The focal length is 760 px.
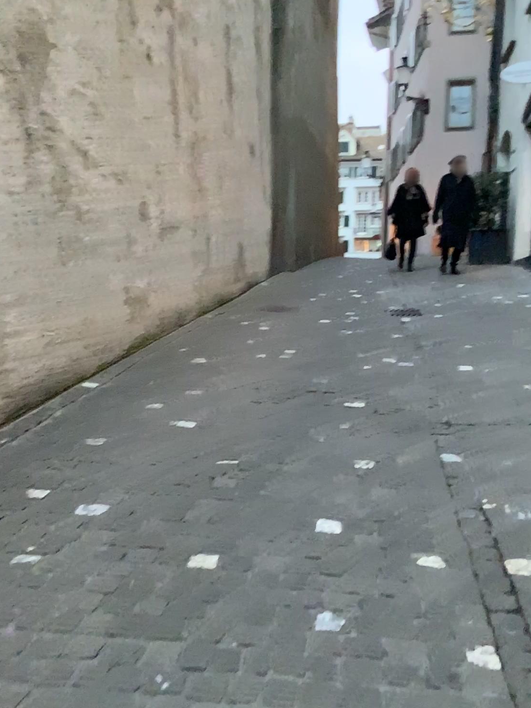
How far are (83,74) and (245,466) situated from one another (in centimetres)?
265

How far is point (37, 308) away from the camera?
13.1 feet

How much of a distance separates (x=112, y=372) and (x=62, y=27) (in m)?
2.01

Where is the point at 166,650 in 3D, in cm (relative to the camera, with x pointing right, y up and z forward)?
(-26, -77, 197)

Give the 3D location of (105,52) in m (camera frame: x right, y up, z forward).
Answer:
(-1.00, 1.88, 4.83)

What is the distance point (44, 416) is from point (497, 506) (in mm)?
2303

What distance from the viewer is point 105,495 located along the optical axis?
9.74 ft

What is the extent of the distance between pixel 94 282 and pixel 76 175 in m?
0.66

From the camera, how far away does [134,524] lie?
2727 mm

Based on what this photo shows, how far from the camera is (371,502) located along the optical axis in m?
2.96

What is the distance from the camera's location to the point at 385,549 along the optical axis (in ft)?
8.45

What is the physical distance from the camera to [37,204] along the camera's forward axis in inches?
156

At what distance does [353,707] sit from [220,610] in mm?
541

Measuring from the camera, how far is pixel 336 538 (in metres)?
2.65

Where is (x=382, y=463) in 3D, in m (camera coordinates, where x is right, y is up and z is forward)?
(0.52, -0.49, 3.39)

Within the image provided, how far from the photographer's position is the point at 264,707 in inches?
69.0

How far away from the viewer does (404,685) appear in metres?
1.84
